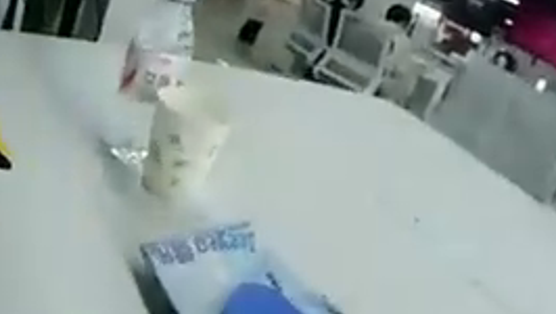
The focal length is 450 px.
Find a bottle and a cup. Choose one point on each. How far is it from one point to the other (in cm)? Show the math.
Bottle: pixel (159, 49), depth ~ 36.3 cm
Cup: pixel (193, 126), depth ~ 34.0 cm
Difference in the image plane ~ 7.6 cm
Depth difference = 36.3 - 34.0 = 2.3 cm
Distance = sqrt(difference in the image plane**2 + depth difference**2) = sqrt(7.6**2 + 2.3**2) = 7.9 cm
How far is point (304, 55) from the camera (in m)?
3.593
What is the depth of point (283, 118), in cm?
71.5
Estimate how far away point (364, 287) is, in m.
0.374
